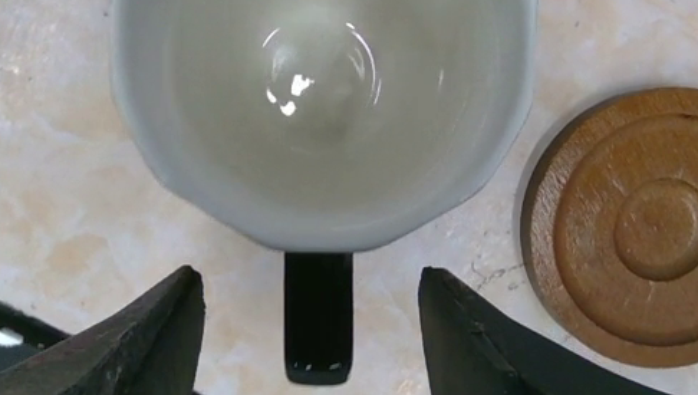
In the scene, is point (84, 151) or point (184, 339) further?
point (84, 151)

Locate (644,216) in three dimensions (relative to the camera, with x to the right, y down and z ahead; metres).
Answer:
(0.116, 0.007, 0.246)

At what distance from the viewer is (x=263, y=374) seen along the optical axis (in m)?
0.25

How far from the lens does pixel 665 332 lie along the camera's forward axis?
24.7 cm

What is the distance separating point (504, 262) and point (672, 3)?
120 mm

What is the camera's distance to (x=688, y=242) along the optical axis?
24.7 centimetres

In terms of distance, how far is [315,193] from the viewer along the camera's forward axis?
0.13 metres

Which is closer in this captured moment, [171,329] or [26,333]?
[171,329]

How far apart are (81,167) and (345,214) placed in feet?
0.50

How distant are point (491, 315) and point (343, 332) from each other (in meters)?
0.04

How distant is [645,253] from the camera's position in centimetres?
24.7

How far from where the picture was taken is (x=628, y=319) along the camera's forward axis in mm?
246

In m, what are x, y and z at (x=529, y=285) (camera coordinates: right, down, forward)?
(0.072, 0.035, 0.250)

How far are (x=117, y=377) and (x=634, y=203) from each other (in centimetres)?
21.6

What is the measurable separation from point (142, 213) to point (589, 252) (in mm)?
174

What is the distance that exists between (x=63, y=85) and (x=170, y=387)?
159 millimetres

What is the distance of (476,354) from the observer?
0.10m

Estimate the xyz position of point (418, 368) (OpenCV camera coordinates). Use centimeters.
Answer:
(2.8, 6.9, 25.1)

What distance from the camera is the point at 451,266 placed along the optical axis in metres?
0.25

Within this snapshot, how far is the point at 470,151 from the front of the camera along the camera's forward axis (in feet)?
0.40
